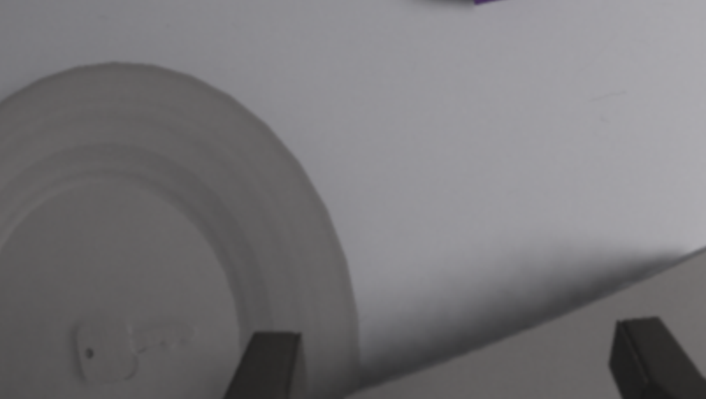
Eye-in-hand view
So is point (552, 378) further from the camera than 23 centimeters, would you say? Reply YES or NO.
NO.
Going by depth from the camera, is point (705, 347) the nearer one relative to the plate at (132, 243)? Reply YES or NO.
YES.
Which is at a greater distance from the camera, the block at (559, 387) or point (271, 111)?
point (271, 111)
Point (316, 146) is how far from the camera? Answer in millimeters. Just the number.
247
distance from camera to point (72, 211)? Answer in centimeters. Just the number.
25.8
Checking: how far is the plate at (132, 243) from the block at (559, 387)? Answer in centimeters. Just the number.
16.6
